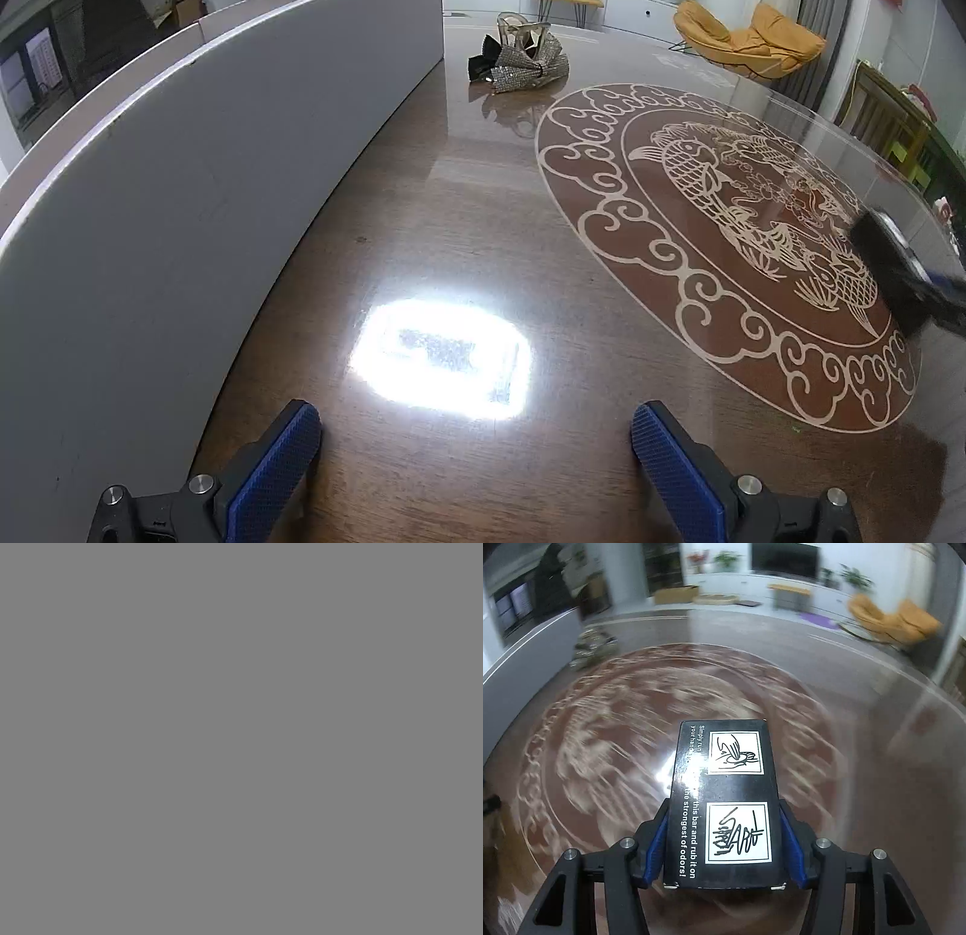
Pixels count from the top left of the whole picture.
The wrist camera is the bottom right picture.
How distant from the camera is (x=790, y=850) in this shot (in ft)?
0.252

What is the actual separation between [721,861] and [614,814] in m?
0.115

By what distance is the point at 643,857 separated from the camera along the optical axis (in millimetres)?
65

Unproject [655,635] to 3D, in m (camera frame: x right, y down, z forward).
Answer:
(-0.147, -0.224, 0.380)

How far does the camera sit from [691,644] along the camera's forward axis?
0.332 metres

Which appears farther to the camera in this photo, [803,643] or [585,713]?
[803,643]

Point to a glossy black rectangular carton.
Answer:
(724, 805)

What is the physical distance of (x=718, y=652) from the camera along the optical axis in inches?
12.04

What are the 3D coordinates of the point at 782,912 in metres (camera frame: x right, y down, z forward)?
(0.041, 0.119, 0.099)

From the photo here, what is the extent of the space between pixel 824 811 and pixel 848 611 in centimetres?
263.6

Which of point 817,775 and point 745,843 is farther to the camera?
point 817,775

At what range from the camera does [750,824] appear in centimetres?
9.6

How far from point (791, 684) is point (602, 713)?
247mm

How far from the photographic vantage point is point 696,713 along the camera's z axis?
21.9 cm

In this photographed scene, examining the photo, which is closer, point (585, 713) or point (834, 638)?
point (585, 713)

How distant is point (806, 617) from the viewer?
1822 mm

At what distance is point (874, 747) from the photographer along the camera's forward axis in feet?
0.599

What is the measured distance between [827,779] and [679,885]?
0.147 meters
